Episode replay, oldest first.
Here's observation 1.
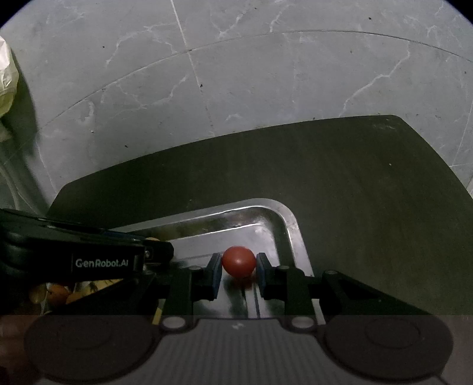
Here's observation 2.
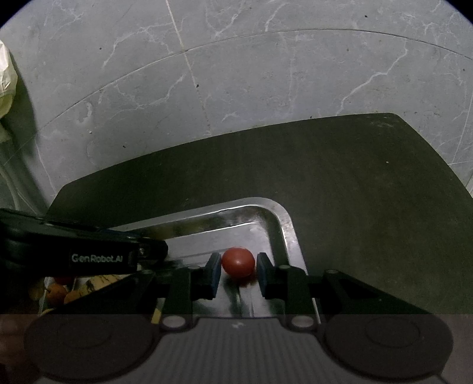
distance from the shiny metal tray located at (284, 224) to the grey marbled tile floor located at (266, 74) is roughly 211 mm
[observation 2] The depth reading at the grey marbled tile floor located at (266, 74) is 258 mm.
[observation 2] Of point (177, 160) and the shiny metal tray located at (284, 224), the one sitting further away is point (177, 160).
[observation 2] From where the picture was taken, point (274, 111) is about 301 mm away.
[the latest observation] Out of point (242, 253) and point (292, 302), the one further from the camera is point (242, 253).
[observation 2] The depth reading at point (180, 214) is 208 mm.
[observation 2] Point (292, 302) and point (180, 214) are 159 mm apart.
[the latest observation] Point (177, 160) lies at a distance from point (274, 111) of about 160 mm.
